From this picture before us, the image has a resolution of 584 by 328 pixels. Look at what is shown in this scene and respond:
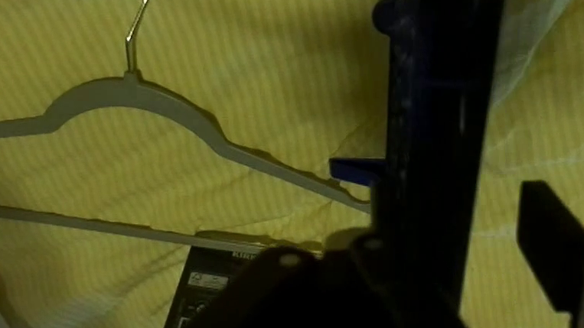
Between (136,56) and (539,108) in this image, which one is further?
(136,56)

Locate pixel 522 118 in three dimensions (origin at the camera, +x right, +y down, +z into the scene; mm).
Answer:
(154, -31, 360)

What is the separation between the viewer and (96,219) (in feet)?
1.537

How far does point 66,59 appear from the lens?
0.389 metres

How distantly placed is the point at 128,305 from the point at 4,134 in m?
0.185

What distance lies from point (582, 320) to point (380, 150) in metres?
0.294

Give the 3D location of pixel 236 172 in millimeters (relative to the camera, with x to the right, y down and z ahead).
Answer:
(-41, 6, 432)

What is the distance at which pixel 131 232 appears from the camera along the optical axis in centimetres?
47.2

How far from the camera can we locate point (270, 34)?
0.367 meters

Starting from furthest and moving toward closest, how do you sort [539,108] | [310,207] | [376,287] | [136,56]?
[310,207] > [136,56] > [539,108] > [376,287]

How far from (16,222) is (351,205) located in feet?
0.868

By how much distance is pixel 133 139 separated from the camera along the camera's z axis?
16.60 inches

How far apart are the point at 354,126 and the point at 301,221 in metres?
0.098

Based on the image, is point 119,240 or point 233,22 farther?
point 119,240

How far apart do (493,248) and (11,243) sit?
39.2 centimetres

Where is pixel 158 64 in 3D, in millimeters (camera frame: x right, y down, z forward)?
(-88, -66, 386)

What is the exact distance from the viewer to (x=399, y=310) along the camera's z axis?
0.311ft

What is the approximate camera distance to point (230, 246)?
463 millimetres

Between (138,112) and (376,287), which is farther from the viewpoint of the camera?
(138,112)

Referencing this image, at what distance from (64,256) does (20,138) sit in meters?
0.114

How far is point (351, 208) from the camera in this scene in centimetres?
44.3

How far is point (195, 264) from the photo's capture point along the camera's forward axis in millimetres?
453

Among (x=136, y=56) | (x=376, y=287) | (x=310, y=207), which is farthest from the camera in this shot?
(x=310, y=207)
